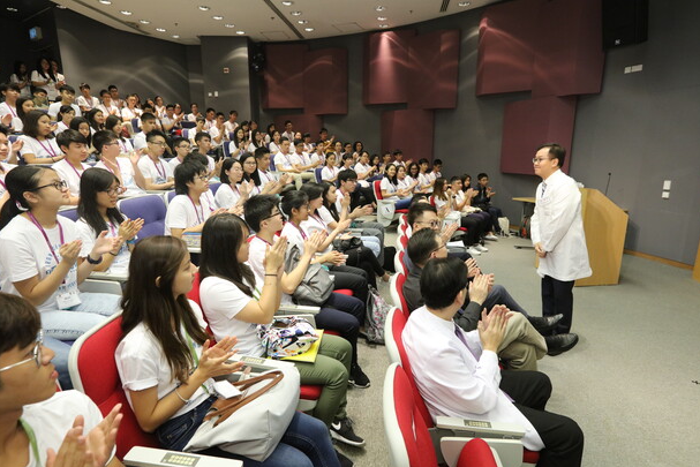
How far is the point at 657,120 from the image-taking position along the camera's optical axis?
5524 mm

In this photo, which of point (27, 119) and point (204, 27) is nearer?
point (27, 119)

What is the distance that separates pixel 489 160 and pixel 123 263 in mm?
7680

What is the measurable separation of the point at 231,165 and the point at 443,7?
643 centimetres

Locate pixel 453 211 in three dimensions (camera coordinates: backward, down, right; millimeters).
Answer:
(-6145, -341, 1621)

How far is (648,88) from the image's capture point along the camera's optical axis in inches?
221

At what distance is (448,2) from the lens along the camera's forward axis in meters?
7.88

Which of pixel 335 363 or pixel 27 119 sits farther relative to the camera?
pixel 27 119

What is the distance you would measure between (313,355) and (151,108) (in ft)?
27.3

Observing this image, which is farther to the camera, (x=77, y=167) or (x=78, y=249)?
(x=77, y=167)

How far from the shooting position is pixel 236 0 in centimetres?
790

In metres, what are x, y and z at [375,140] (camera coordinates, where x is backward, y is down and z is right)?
(-11.14, -2.64, 0.72)

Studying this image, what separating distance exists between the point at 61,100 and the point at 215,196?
5201 millimetres

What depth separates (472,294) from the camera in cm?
223

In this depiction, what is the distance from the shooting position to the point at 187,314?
1540mm

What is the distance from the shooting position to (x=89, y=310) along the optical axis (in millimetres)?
2082

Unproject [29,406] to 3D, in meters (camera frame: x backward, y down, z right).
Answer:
(-0.99, 0.44, -0.82)

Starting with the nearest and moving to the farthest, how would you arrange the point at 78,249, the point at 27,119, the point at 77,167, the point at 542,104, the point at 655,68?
the point at 78,249 < the point at 77,167 < the point at 27,119 < the point at 655,68 < the point at 542,104

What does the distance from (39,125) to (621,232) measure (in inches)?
252

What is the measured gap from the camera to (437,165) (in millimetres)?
8952

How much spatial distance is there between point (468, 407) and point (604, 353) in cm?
222

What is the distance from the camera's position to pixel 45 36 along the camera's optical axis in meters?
9.82

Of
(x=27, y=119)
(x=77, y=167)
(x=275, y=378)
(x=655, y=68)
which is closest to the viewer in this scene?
(x=275, y=378)
